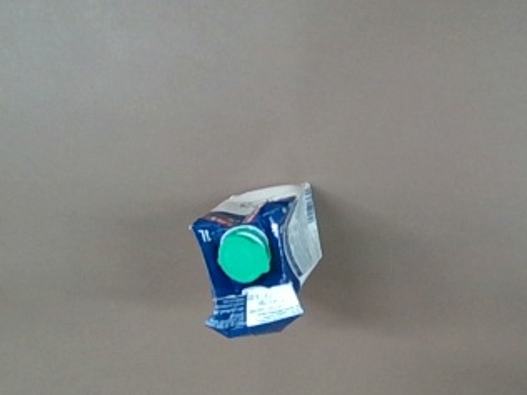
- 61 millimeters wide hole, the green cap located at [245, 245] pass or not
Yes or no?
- Yes
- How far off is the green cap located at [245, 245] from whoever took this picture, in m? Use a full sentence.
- From where the picture was taken, the green cap located at [245, 245] is about 0.409 meters away.
